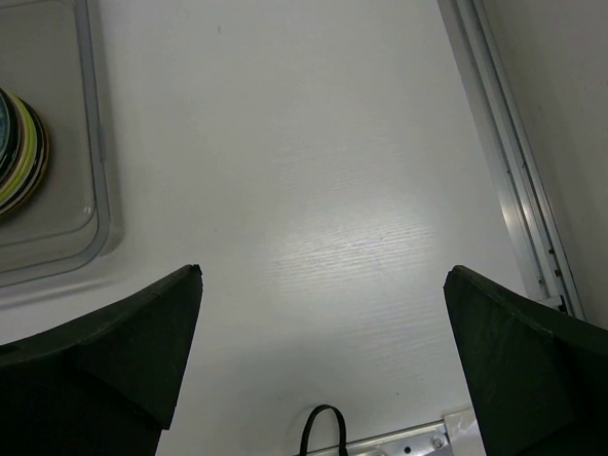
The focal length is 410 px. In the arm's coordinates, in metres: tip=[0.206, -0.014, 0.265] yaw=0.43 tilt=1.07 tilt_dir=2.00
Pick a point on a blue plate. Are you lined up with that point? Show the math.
Blue plate: at (1, 116)
Spot straight below the gripper: (325, 292)
Offset right in the picture ≈ -0.313 m
Offset up in the picture ≈ 0.166 m
Picture right, in the arm's axes = (cos(yaw), sin(yaw)) = (cos(0.43), sin(0.43)) = (0.909, 0.417)
Picture up, in the arm's axes = (-sin(yaw), cos(yaw)) = (-0.417, 0.909)
Move = offset right × picture right + offset up × picture up = -0.313 × (0.909, 0.417) + 0.166 × (-0.417, 0.909) = (-0.354, 0.020) m
Goal = tip + move = (0.206, -0.014) + (-0.354, 0.020) = (-0.148, 0.006) m
Distance to move = √((-0.354)² + 0.020²) = 0.355 m
Lined up (within 0.02 m)? 0.355 ≥ 0.02, so no
